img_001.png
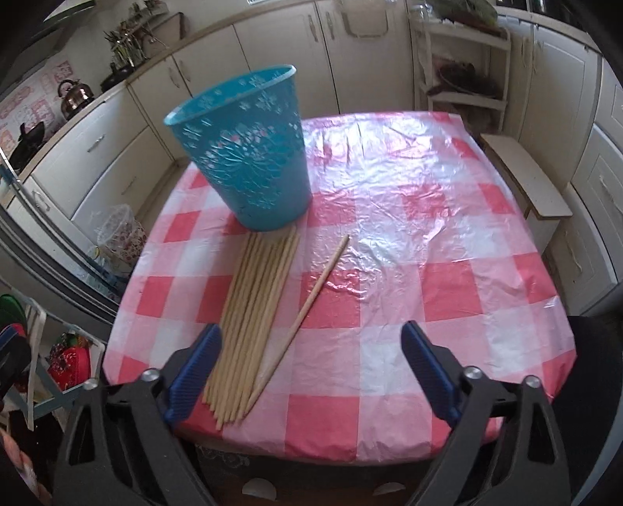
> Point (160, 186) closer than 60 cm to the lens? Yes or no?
No.
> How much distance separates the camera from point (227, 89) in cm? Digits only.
21.4
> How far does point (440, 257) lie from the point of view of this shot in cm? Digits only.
20.9
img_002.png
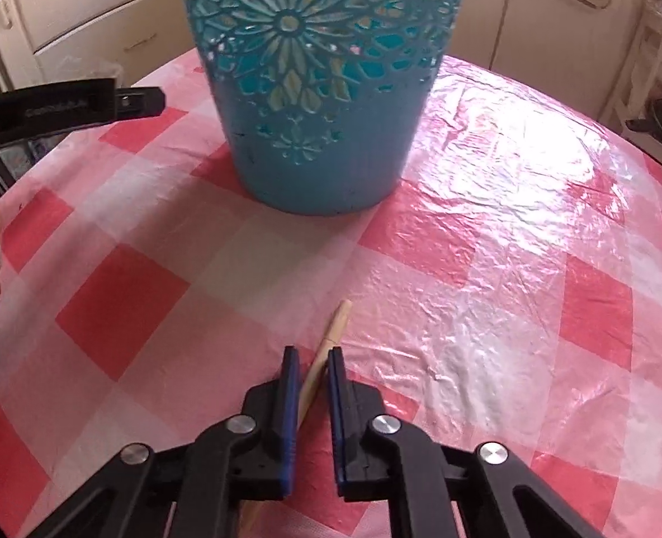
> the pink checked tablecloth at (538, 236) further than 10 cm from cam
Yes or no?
Yes.
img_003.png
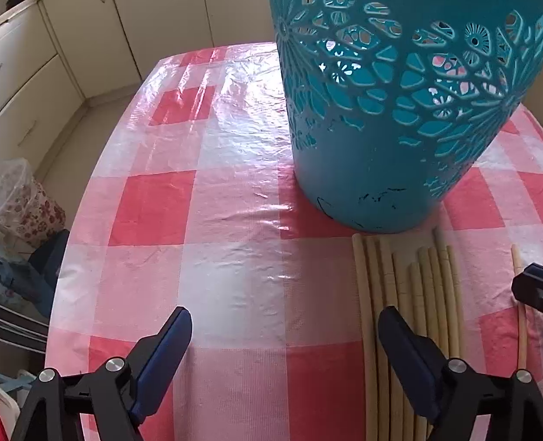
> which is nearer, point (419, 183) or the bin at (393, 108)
bin at (393, 108)
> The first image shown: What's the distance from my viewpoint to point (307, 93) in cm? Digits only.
93.6
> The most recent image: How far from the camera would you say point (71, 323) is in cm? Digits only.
11.5
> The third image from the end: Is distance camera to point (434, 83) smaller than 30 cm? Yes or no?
No.
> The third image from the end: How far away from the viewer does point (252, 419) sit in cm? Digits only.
16.0
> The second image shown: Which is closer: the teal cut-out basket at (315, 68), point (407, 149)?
teal cut-out basket at (315, 68)
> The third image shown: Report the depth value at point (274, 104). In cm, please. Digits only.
20.6
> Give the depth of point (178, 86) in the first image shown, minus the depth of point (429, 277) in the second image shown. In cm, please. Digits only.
70.8
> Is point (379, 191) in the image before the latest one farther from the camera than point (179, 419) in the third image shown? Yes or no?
Yes.
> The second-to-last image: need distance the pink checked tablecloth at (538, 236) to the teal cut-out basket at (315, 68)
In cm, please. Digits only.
15.1
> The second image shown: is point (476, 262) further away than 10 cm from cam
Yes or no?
Yes.
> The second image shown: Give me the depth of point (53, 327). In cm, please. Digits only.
12.7
